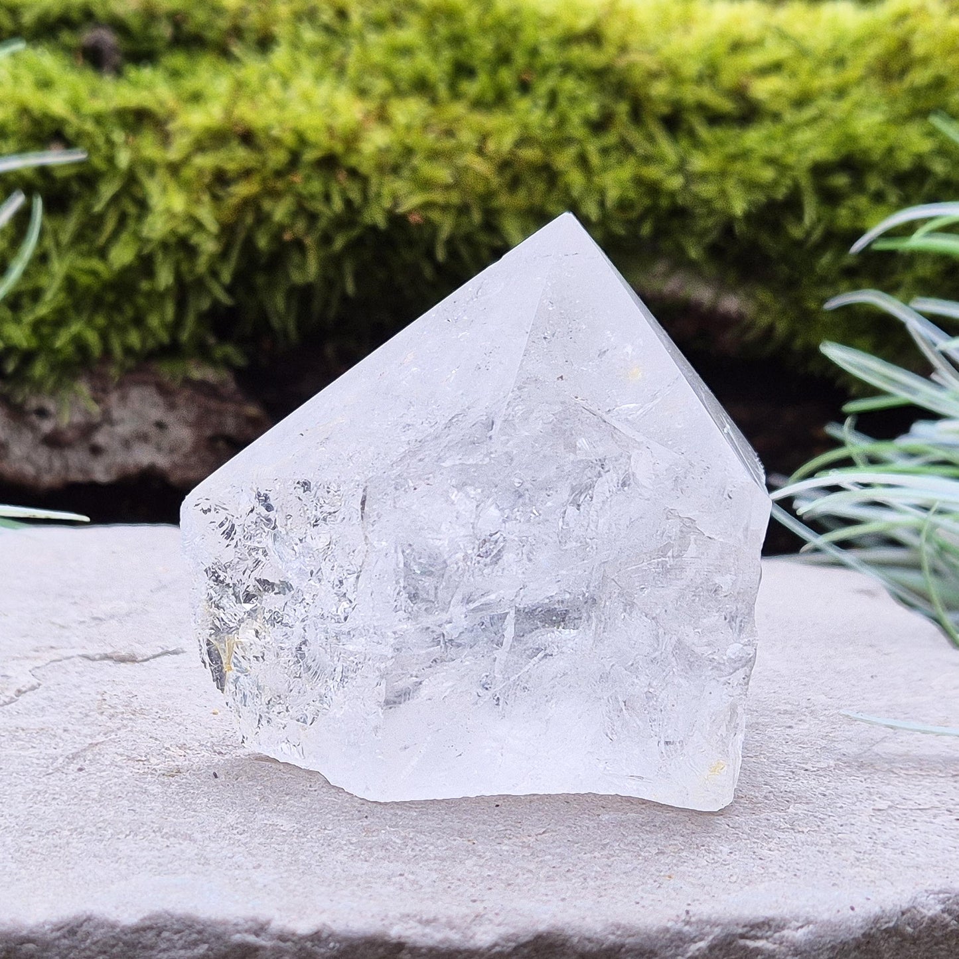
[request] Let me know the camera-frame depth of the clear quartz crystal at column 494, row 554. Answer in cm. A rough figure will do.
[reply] 16 cm
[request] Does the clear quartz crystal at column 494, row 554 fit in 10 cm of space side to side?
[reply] yes
